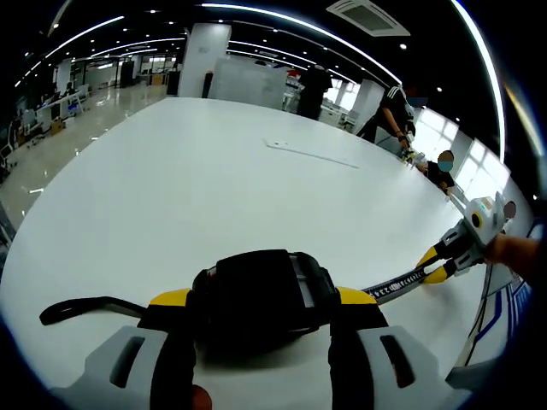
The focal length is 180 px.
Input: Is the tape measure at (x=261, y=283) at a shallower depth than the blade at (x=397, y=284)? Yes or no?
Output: Yes.
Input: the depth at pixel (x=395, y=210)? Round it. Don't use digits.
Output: Thirty-eight centimetres.
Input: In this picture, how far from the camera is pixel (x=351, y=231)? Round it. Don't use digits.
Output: Twenty-six centimetres.
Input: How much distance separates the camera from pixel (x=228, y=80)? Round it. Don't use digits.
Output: Eighty-two centimetres.
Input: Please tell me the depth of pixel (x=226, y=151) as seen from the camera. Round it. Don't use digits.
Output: Thirty-five centimetres.
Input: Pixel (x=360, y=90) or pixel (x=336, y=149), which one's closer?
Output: Pixel (x=336, y=149).
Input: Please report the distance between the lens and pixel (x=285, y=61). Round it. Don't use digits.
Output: Four hundred forty-six centimetres.
